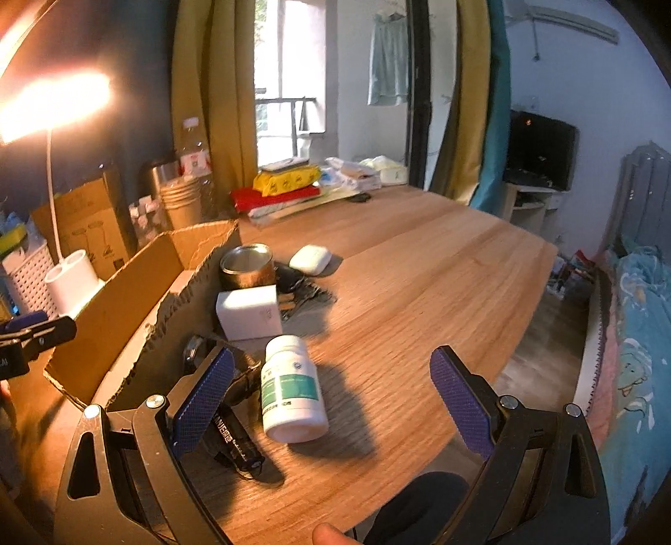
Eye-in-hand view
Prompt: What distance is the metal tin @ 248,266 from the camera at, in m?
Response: 0.244

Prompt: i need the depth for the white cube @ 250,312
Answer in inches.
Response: 8.7

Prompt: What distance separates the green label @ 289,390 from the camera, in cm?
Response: 15.2

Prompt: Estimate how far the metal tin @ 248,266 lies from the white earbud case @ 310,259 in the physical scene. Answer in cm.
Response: 9.9

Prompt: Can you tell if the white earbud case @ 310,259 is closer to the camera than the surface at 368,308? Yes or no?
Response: no

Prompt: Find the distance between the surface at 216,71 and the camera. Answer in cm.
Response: 36.5

